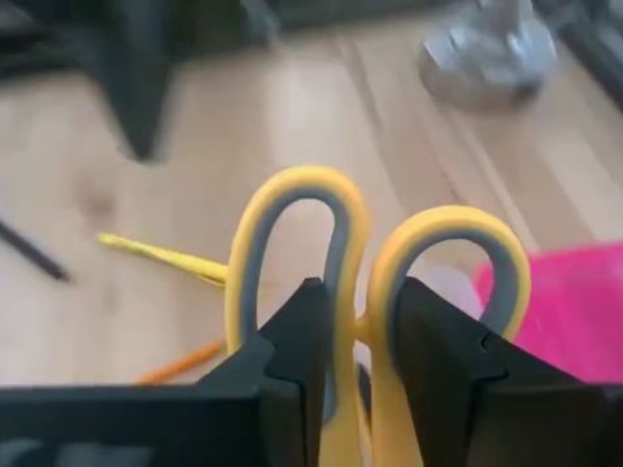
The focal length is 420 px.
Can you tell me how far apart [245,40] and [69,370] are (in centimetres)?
36.5

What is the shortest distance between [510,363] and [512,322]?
0.041 metres

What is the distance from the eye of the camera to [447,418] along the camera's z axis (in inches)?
2.81

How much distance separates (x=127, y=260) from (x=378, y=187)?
0.215 m

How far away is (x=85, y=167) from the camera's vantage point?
15.40 inches

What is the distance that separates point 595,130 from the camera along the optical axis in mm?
384

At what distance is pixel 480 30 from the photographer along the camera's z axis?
0.388 meters

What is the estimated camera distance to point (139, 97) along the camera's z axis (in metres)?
0.177

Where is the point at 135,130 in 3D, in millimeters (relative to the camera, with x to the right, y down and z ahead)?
(-73, -43, 177)

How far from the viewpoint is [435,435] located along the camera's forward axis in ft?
0.252

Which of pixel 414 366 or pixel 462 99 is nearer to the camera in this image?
pixel 414 366

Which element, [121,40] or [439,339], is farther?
[121,40]

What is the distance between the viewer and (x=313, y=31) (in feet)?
1.570

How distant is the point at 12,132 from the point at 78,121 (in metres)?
0.065

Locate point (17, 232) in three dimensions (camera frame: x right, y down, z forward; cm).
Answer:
(-24.6, -0.1, 35.6)

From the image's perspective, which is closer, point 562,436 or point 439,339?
point 562,436

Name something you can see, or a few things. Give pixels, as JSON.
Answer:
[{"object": "scissors", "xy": [351, 286]}]

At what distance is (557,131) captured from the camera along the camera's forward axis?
38.5cm
